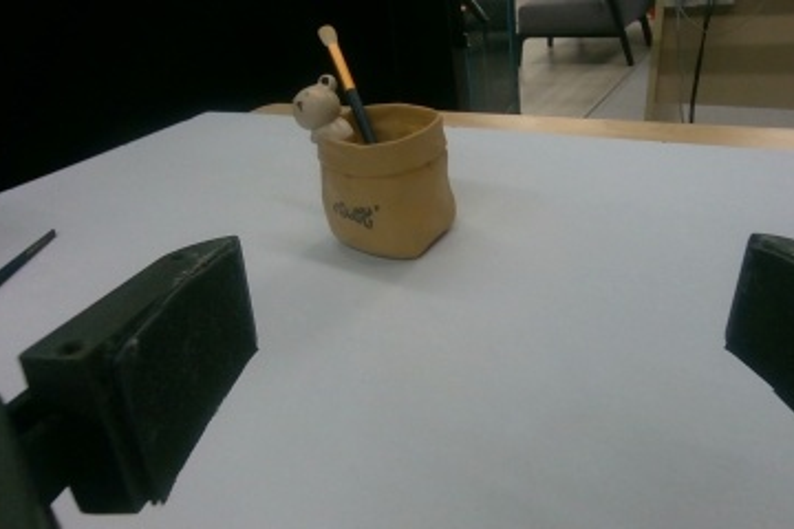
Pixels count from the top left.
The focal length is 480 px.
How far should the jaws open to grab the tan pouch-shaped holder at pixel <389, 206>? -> Approx. 7.7 cm
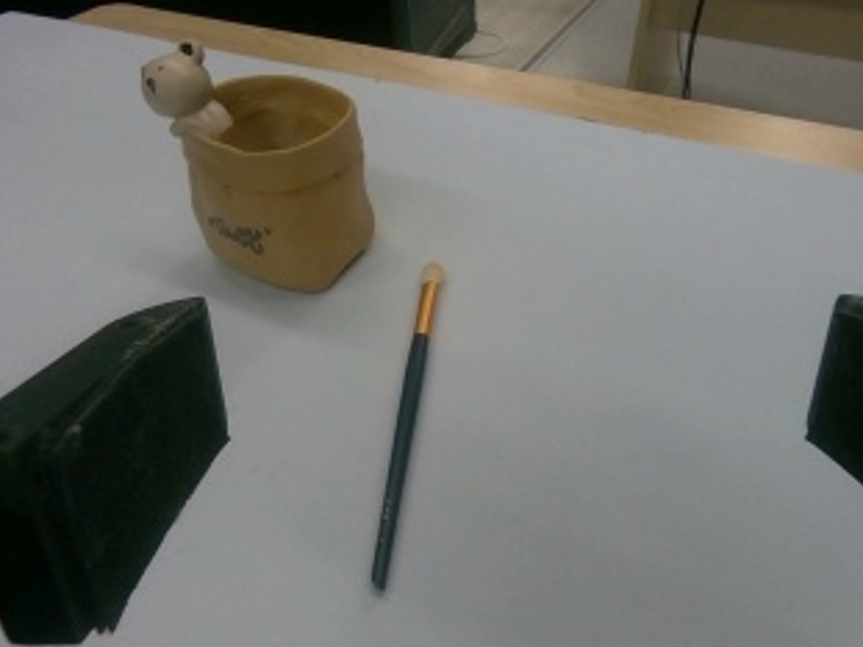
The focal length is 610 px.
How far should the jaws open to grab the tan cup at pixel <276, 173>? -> Approx. 7.6 cm
